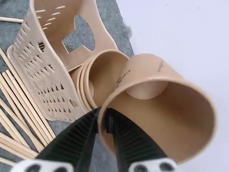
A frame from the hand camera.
Has the surface at column 223, row 74 got more than 200 millimeters of space between it and the camera?
Answer: yes
Give me the range from the camera to the surface at column 62, row 34. Answer in mm.
Answer: 257
Which one is closer to the lens, the surface at column 7, row 109 or the surface at column 139, row 148, in this image?
Answer: surface at column 139, row 148
